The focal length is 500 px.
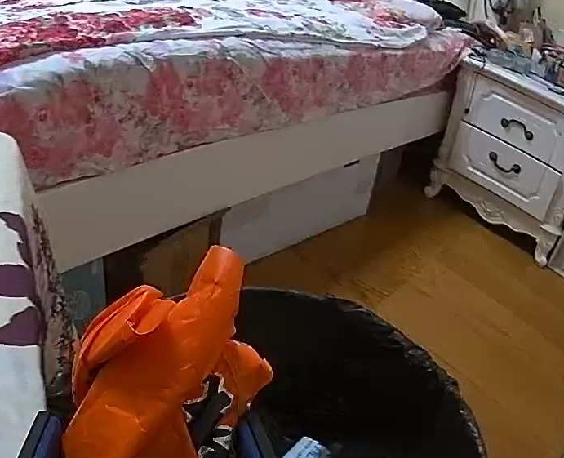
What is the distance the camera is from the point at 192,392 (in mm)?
103

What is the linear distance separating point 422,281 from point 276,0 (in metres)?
0.898

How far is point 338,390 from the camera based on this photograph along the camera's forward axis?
0.374 metres

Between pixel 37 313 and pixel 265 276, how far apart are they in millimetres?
1086

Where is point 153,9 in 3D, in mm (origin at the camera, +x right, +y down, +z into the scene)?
(-228, -441, 910)

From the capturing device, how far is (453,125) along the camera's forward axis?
1728 mm

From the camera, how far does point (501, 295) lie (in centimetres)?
145.1

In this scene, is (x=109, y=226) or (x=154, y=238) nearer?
(x=109, y=226)

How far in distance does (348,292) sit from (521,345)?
20.70 inches

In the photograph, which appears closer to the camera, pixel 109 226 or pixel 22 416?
pixel 22 416

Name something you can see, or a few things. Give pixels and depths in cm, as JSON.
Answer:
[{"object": "bed", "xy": [130, 45], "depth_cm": 76.3}, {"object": "black trash bin", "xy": [416, 364], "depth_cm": 33.4}, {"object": "white nightstand", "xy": [525, 159], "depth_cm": 157.7}, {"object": "crumpled orange plastic bag", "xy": [148, 396], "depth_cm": 9.9}]

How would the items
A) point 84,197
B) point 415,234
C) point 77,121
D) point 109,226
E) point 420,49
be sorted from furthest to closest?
1. point 415,234
2. point 420,49
3. point 109,226
4. point 84,197
5. point 77,121

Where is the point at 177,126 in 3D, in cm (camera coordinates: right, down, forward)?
(-17.7, -18.3, 86.6)

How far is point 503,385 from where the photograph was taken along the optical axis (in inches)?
44.47

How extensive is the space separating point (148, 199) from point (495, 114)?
1.264 m

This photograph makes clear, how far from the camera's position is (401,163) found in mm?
1999

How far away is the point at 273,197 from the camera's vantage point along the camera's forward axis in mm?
1260

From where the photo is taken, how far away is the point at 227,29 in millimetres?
922
